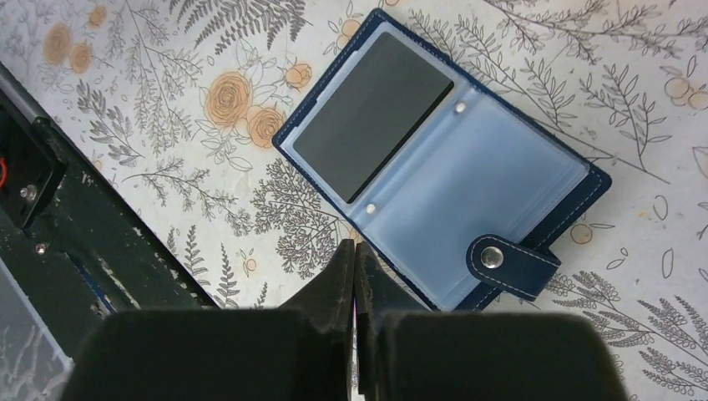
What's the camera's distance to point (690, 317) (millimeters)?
Point (690, 317) sits 153 mm from the camera.

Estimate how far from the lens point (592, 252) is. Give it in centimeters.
The range from the camera to point (592, 252) is 16.8 cm.

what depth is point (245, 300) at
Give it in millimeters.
The distance between the lens and point (245, 300) is 234 mm.

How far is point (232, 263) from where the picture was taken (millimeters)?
In this image, the depth of point (232, 263) is roughly 241 mm.

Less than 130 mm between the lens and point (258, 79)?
No

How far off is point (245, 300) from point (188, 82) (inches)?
Measured point to point, point (188, 82) and point (245, 300) are 6.6 in apart.

